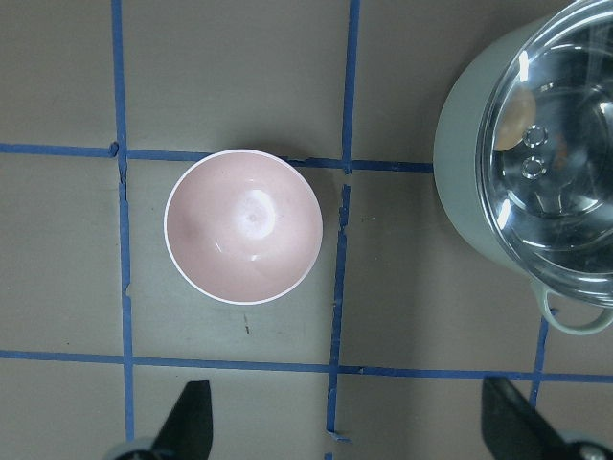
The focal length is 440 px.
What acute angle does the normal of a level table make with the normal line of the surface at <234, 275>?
65 deg.
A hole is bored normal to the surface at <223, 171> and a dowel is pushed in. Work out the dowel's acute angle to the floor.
29 deg.
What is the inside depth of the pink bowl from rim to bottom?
0.060 m.
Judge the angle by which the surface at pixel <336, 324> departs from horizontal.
0 deg.
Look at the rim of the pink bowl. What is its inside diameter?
0.139 m.
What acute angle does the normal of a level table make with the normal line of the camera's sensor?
11 deg.
